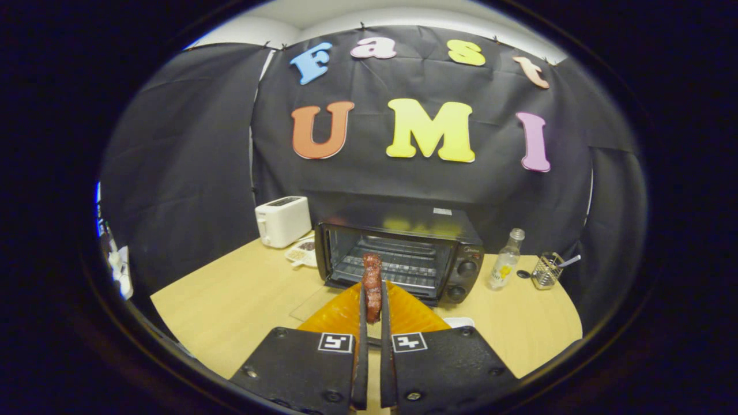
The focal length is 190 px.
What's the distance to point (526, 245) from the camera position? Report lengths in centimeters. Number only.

61

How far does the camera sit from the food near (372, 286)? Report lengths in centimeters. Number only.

12

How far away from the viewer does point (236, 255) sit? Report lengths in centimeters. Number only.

53

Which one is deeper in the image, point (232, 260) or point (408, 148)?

point (408, 148)

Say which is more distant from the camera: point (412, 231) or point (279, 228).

point (279, 228)

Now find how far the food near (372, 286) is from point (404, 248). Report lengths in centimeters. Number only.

46

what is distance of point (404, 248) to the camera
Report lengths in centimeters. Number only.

56

